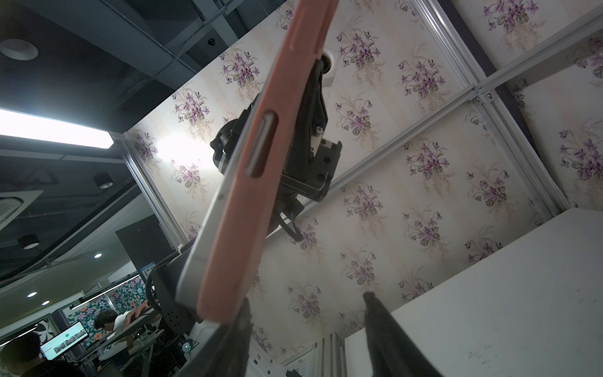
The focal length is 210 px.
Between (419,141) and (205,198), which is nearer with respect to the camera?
(419,141)

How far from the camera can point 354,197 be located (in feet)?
2.261

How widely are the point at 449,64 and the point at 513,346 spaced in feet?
2.162

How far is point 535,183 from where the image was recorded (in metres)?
0.597

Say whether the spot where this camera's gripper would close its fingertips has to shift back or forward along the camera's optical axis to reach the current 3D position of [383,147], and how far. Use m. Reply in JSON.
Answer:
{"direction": "forward", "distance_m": 0.537}

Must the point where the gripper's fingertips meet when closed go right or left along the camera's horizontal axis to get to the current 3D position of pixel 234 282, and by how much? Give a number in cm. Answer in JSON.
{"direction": "left", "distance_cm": 2.0}

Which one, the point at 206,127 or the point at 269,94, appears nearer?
the point at 269,94

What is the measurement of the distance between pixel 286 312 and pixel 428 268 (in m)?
0.483

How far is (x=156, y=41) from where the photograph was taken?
6.567 feet

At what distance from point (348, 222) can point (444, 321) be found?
32.9cm

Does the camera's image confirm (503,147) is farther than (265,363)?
Yes

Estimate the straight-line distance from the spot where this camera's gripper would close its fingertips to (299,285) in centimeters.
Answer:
67.4

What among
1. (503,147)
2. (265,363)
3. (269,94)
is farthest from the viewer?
(503,147)

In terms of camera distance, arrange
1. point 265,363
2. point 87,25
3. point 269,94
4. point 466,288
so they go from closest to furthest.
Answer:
point 269,94 → point 265,363 → point 466,288 → point 87,25

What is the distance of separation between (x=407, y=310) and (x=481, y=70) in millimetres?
658

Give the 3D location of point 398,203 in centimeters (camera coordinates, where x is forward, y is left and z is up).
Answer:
(67.3, -30.2, -4.9)

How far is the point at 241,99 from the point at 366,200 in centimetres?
52.0

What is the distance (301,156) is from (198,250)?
0.119 m

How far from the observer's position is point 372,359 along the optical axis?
8.8 cm

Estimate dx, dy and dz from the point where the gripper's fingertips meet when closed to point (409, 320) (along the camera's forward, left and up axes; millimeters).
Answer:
(463, -278, -279)

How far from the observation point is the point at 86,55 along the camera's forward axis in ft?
6.291

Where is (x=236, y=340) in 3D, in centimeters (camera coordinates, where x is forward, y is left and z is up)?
(7.7, 2.4, -5.2)

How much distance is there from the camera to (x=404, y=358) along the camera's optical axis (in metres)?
0.062

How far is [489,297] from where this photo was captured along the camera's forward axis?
1.567 ft

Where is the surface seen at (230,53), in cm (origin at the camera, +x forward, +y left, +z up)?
(70.0, 24.4, 41.2)

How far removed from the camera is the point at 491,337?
0.404 meters

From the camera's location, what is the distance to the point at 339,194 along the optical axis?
694mm
